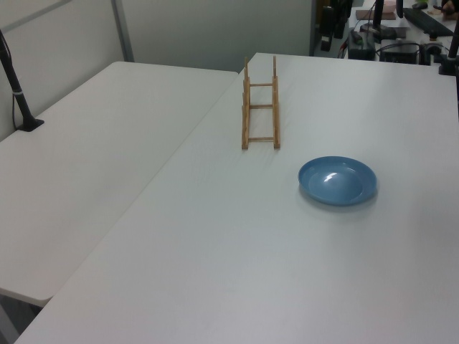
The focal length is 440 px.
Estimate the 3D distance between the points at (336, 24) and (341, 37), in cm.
10.3
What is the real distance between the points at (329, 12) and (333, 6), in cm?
3.2
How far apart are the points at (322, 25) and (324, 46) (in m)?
0.06
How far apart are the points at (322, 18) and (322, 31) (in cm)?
2.8
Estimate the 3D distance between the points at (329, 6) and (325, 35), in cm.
6.3
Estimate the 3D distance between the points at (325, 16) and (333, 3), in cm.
3.7
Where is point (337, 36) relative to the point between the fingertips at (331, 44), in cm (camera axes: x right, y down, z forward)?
2.1, -2.6, 2.8
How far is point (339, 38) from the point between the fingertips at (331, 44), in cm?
4.4
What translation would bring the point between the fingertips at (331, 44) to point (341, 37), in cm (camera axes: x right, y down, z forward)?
3.0, -2.3, 2.4
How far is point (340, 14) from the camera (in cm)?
98.8
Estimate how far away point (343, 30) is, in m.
1.07
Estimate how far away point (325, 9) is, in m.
0.96
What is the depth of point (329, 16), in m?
0.96
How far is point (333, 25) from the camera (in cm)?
99.1
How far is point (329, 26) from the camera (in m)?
0.97
